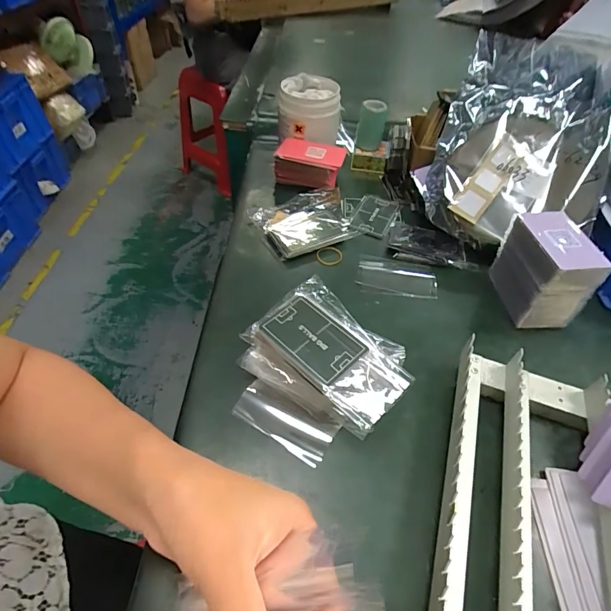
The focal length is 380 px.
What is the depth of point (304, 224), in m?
0.508
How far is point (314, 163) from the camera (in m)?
0.541
